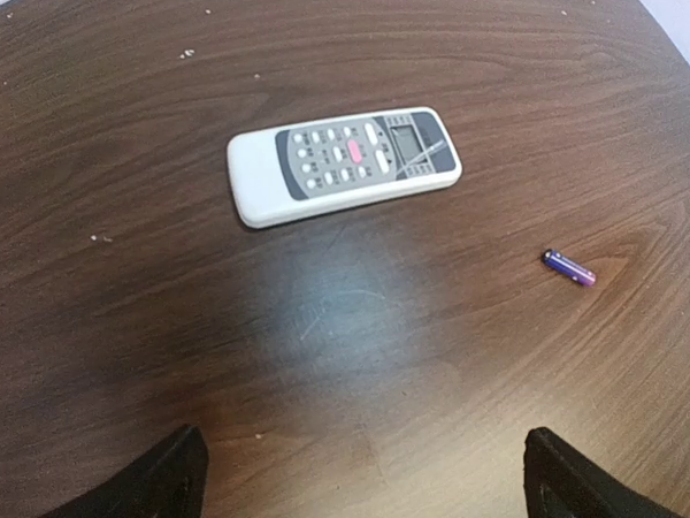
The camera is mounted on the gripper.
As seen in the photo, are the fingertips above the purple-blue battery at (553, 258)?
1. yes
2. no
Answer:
2
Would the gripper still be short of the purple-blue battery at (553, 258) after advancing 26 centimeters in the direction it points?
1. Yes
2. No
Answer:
2
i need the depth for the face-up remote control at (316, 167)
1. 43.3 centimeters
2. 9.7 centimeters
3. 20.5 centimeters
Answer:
3
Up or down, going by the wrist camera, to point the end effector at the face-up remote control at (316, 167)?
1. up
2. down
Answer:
1
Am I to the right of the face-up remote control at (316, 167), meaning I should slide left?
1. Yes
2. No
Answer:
1
